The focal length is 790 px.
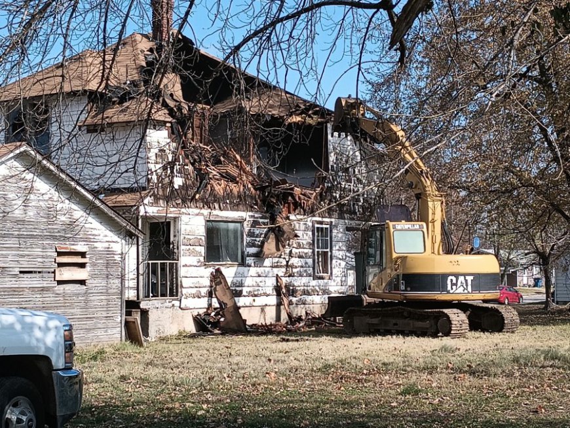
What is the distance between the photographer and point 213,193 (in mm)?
22844

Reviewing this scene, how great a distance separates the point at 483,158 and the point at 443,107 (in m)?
12.8

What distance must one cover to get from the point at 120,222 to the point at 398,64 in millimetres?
10920

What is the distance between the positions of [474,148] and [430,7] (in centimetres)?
1059

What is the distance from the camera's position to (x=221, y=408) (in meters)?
10.1

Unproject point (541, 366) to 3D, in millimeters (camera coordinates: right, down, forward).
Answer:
(4456, 2658, 13695)

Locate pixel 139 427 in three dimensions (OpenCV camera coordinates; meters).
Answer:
(-1.63, 2.40, 8.83)

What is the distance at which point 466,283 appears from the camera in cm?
2009

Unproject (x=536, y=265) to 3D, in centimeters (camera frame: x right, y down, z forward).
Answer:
(1244, 255, 3903)

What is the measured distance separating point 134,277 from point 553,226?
16387 millimetres

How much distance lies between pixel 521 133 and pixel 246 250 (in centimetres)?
967

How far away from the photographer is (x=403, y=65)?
9.20 meters

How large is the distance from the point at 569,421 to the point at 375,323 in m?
12.1

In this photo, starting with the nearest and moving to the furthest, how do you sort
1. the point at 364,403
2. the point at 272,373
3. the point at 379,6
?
the point at 379,6 < the point at 364,403 < the point at 272,373

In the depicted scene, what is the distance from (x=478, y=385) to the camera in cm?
1183

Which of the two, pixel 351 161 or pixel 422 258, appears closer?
pixel 422 258

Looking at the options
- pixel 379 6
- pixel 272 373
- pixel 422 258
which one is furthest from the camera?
pixel 422 258

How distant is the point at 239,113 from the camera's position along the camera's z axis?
30.7ft

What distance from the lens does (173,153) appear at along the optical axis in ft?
27.4

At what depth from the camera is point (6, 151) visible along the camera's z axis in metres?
16.2

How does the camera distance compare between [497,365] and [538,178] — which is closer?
[497,365]

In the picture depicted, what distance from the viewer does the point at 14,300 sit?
1684cm

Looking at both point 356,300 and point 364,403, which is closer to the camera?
point 364,403
